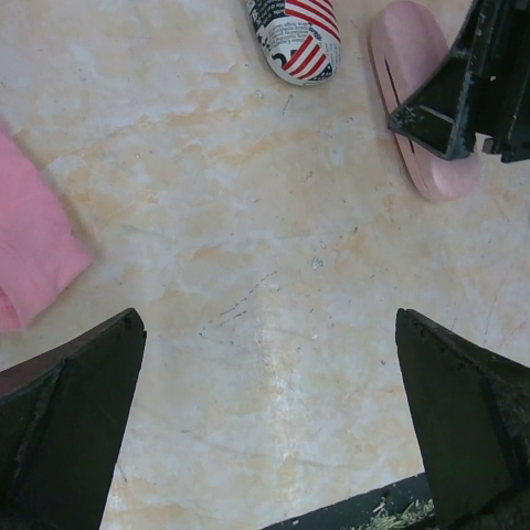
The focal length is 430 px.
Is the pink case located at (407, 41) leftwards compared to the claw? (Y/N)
N.
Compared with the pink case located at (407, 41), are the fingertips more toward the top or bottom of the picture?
Bottom.
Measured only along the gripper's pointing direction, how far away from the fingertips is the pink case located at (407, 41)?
0.256 meters.
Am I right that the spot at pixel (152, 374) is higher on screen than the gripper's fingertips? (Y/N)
N.
